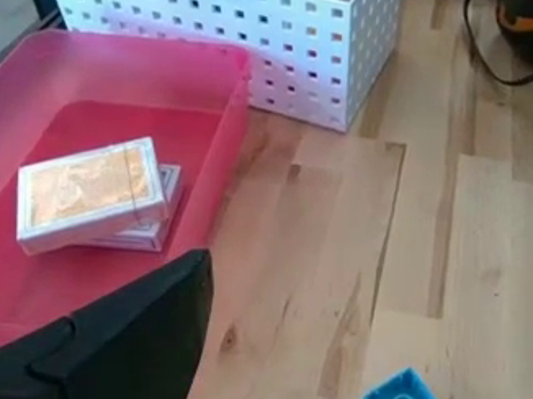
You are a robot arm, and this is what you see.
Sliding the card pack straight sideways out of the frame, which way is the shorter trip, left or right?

Left.

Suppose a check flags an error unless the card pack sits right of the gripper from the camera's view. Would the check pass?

No.

